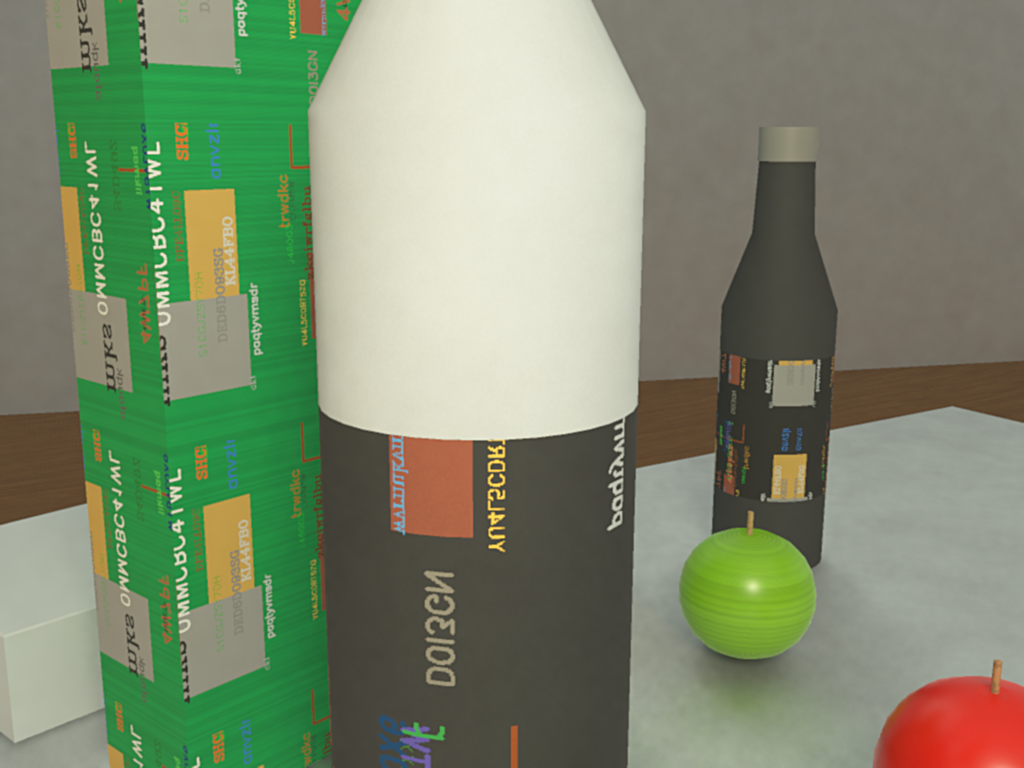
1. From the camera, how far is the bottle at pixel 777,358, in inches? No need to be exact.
22 in
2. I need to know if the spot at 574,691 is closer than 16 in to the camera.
yep
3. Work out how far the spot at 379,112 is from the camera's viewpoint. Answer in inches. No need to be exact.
10 in
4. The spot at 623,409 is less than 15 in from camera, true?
yep
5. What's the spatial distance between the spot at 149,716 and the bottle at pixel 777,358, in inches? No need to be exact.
13 in
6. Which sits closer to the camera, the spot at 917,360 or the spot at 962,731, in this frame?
the spot at 962,731
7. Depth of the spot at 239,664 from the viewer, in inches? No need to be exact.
15 in
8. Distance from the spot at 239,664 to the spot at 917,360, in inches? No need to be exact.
171 in
